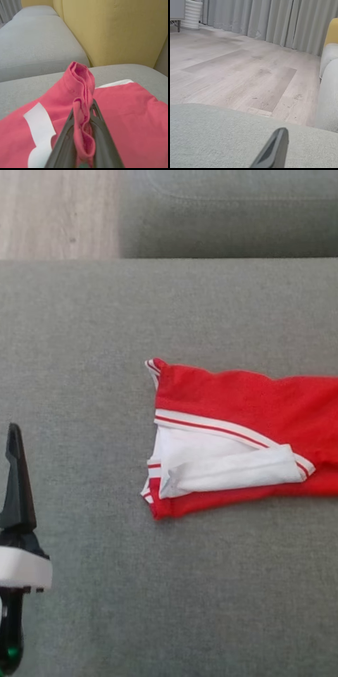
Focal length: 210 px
Of pixel (325, 154) and pixel (293, 52), which is a longer way from the camera? Answer in a sentence.
Pixel (293, 52) is more distant.
Looking at this photo, what's the depth of pixel (197, 111) (m)? Tell me briefly.
About 0.43 m.
Compute the depth of pixel (238, 19) in camera coordinates. (in m) Answer in a sentence.
That's 3.83 m.
please estimate depth for pixel (295, 16)
(in m) Tell me briefly.
3.55 m or so.
